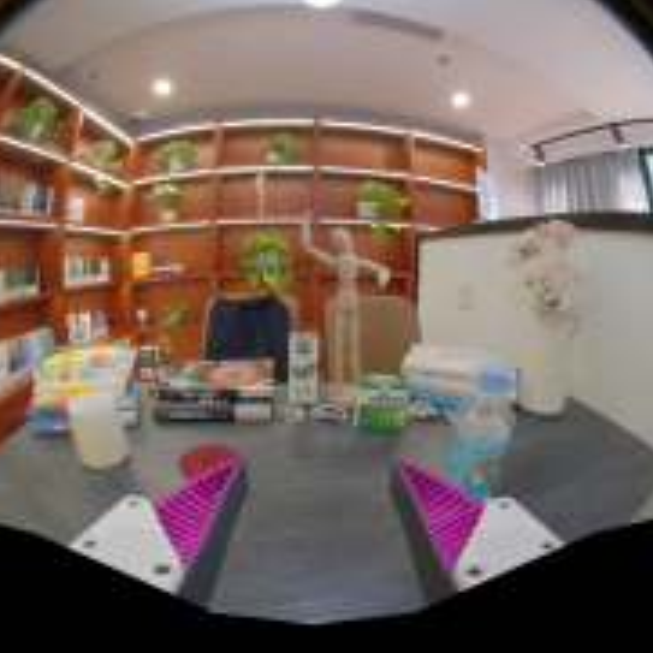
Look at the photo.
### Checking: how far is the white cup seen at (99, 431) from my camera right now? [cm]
32.3 centimeters.

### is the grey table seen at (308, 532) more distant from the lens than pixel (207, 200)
No.

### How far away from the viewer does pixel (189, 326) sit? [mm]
2402 millimeters.

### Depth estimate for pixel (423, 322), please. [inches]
57.1 inches.

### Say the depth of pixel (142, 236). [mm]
2325 millimeters.

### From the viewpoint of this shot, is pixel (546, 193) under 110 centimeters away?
No.

